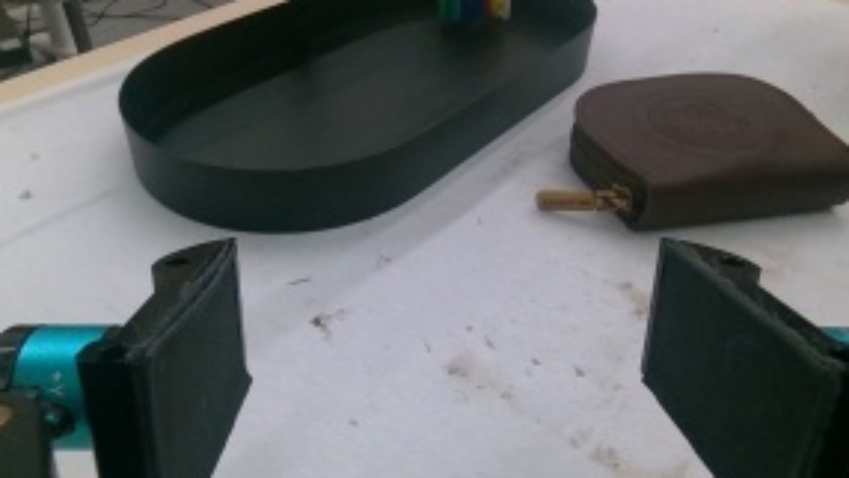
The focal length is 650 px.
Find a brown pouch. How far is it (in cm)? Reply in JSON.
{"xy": [710, 149], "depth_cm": 26.5}
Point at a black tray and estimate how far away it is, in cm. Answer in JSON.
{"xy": [307, 111], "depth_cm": 33.9}
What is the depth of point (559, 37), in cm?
40.5
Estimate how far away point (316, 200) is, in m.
0.253
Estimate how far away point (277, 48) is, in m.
0.378
